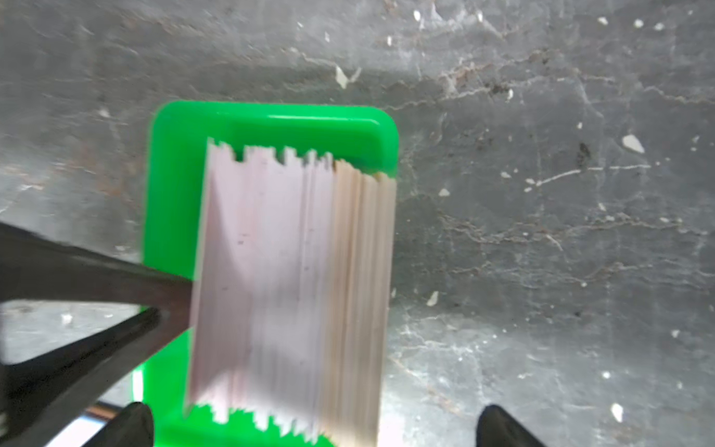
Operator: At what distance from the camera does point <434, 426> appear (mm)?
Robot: I'd estimate 165 mm.
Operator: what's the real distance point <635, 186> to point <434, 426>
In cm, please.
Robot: About 13.0 cm.
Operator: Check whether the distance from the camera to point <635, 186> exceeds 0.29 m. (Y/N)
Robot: N.
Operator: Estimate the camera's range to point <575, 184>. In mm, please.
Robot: Approximately 162 mm.
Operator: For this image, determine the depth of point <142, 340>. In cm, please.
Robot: It's roughly 11.4 cm from the lens.
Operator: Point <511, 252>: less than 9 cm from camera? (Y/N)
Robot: N.
